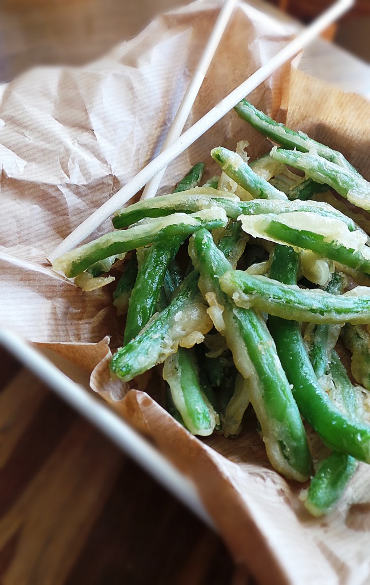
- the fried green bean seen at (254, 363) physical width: 1.2 cm
